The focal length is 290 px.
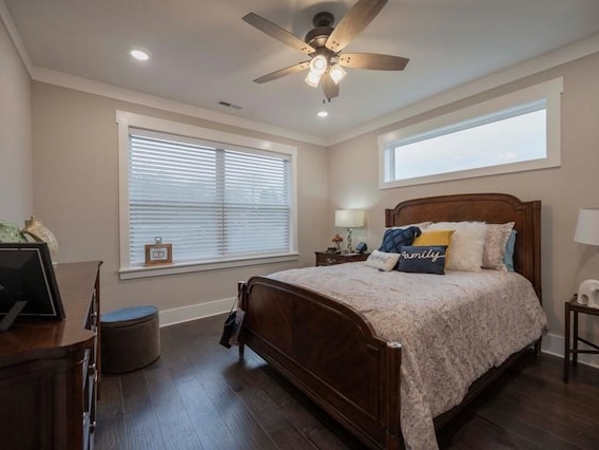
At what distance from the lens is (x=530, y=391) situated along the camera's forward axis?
198cm

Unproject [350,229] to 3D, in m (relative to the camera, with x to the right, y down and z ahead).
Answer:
(0.83, 0.08, 4.54)

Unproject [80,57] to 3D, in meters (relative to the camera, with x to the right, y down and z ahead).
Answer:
(-1.92, -1.47, 2.56)

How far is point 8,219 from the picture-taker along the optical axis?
2.15 meters

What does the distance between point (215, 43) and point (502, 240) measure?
119 inches

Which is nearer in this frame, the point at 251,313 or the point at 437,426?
the point at 437,426

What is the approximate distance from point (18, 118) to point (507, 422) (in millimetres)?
4155

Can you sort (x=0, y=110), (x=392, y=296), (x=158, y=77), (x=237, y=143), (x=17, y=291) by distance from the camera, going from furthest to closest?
(x=237, y=143) → (x=158, y=77) → (x=0, y=110) → (x=392, y=296) → (x=17, y=291)

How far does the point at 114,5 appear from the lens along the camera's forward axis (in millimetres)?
1963

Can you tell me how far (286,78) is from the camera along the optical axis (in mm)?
2903

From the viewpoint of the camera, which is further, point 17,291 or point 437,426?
point 437,426

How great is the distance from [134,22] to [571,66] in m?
3.56

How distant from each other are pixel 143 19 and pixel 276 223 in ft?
9.45

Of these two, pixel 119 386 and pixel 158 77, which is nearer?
pixel 119 386

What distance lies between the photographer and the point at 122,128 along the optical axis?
10.3 feet

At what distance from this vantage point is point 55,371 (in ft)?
2.35

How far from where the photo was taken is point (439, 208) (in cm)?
324

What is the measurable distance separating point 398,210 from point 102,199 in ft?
11.2

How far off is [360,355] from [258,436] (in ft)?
2.59

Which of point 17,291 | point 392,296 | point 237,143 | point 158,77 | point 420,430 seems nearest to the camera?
point 17,291

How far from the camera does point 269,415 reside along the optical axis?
180 centimetres

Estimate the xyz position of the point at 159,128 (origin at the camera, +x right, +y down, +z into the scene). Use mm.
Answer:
(-1618, -1122, 3361)

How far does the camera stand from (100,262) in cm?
213
